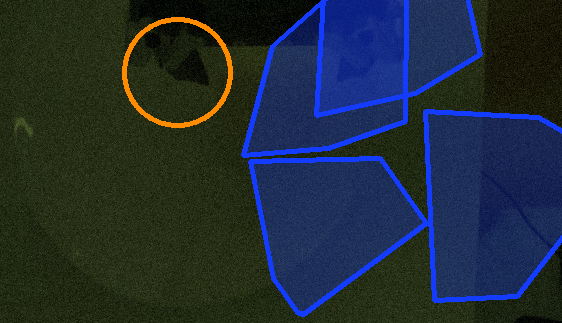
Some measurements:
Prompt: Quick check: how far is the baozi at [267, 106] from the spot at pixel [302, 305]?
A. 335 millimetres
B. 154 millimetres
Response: B

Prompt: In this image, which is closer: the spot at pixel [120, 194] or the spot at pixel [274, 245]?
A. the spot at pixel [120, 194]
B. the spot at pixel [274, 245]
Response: B

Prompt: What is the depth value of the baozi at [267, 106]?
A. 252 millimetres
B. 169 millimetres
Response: A

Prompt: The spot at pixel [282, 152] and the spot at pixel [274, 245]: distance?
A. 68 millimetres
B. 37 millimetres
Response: A

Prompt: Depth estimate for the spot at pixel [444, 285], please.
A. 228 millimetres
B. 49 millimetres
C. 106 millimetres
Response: A

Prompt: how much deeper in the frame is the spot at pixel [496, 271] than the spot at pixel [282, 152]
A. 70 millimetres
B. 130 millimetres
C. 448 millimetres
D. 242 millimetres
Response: C

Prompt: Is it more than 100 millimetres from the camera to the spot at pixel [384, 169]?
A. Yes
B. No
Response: A

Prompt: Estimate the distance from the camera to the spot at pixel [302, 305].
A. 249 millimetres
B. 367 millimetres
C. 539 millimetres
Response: A

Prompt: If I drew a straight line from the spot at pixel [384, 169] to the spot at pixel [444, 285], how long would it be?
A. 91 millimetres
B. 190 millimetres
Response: A

